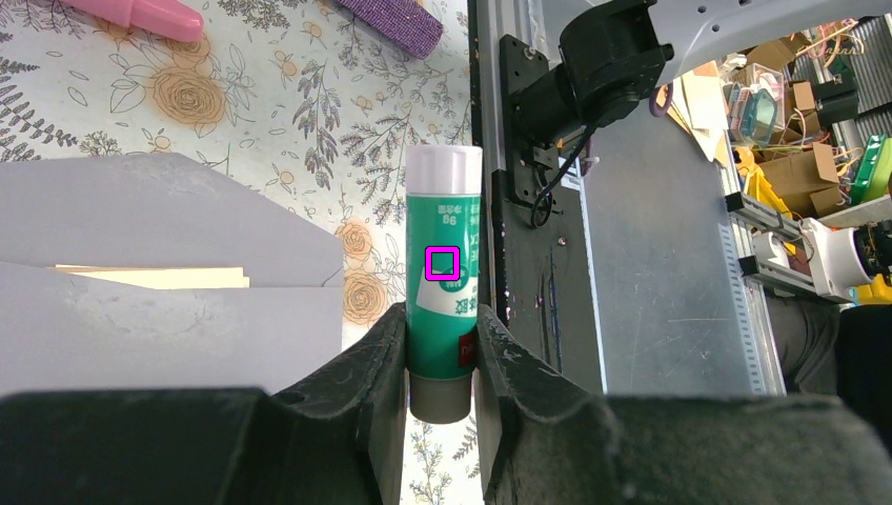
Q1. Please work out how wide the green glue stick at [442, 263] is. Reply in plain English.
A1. Close to 1.9 cm.

